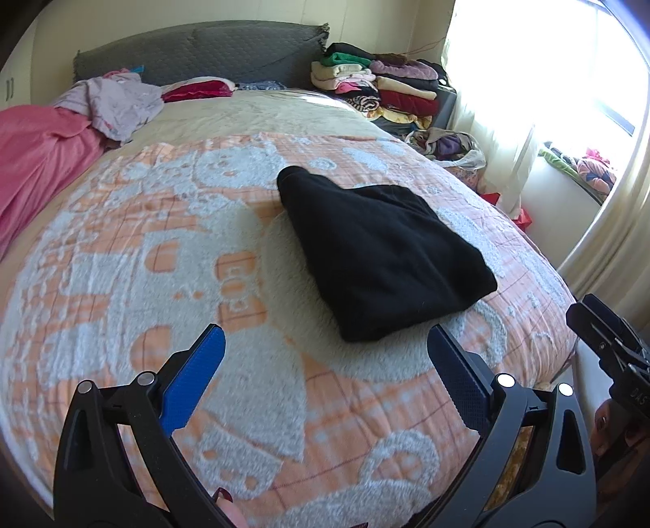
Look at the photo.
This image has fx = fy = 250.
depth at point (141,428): 4 cm
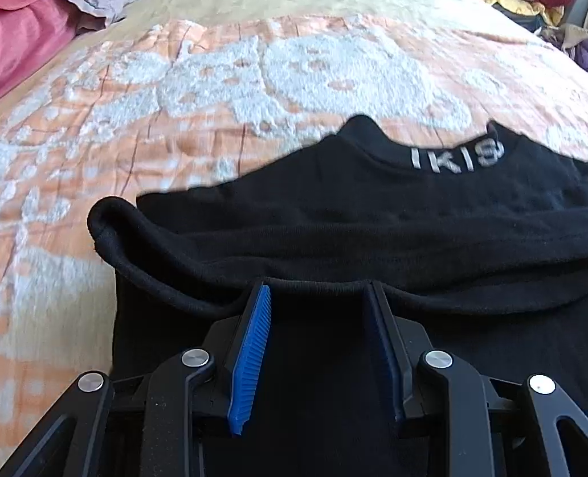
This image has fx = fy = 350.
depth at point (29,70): 39 cm
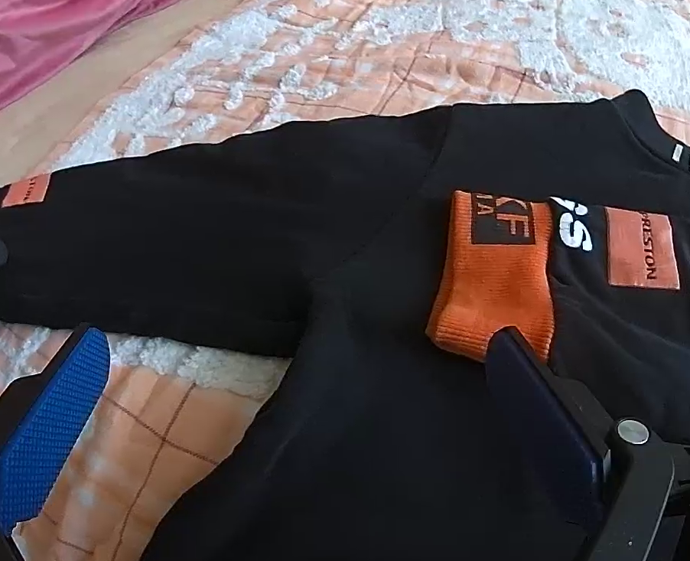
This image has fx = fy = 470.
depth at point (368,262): 22 cm
